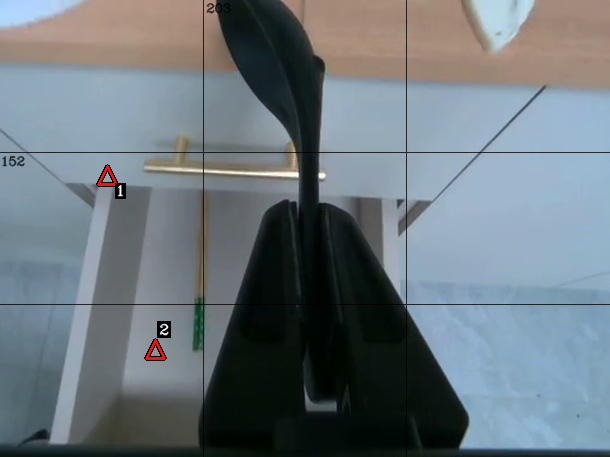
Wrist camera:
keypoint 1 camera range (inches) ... 16.2
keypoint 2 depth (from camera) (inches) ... 22.2
